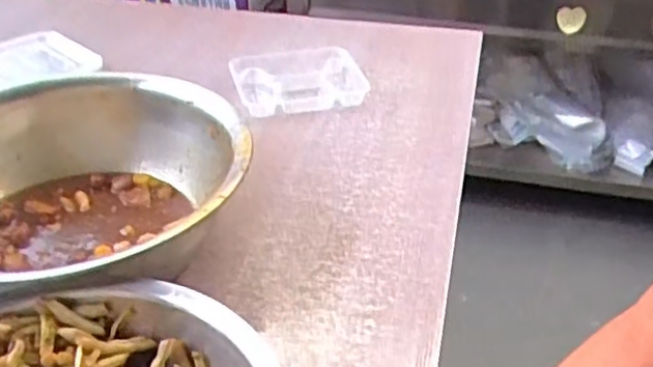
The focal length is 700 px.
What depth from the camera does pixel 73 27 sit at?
150.8cm

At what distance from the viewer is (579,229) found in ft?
6.961

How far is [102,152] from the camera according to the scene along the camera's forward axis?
95.9 centimetres

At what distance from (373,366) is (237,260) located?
0.753 ft

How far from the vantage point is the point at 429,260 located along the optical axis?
0.823 meters

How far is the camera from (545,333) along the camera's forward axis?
196.0 centimetres

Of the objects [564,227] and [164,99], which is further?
[564,227]

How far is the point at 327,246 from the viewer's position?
33.34 inches

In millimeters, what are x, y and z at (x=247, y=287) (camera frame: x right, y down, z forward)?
(-89, 117, 781)

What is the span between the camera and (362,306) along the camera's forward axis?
2.490ft

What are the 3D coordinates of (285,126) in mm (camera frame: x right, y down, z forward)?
(-63, -87, 1069)

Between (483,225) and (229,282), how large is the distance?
1424 mm

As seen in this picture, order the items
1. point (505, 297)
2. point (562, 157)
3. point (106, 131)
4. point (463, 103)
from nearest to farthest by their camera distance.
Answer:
point (106, 131)
point (463, 103)
point (505, 297)
point (562, 157)

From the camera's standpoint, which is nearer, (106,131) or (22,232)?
(22,232)

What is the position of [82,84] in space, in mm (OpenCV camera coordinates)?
(-328, -133, 934)

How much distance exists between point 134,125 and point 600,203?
164.3 centimetres

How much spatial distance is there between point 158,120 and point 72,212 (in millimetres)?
164

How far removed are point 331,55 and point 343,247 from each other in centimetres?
47.9

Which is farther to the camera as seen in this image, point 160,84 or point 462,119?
point 462,119

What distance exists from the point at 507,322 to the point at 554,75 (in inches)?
36.20

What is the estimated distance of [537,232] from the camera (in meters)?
2.102

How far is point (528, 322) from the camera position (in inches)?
75.66

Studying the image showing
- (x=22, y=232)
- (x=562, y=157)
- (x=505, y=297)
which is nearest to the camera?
(x=22, y=232)
